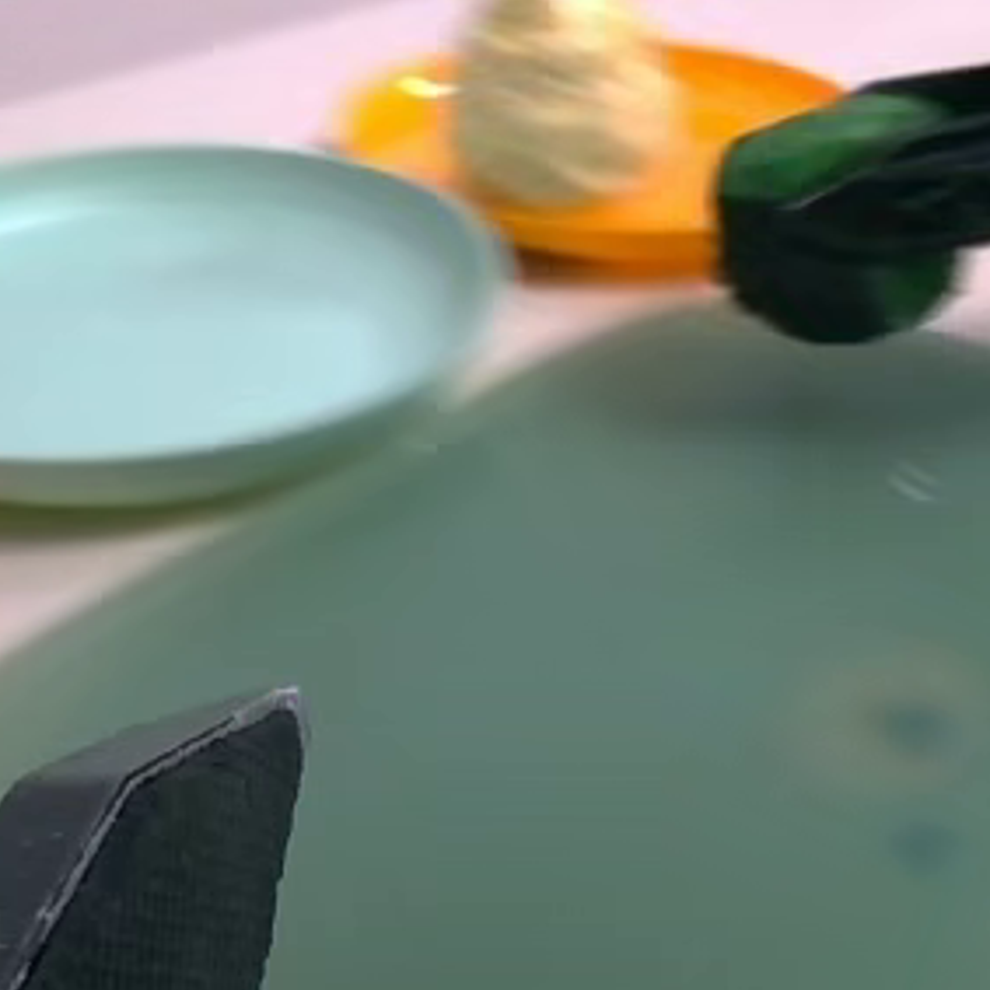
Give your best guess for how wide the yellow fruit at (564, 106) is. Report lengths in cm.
7.0
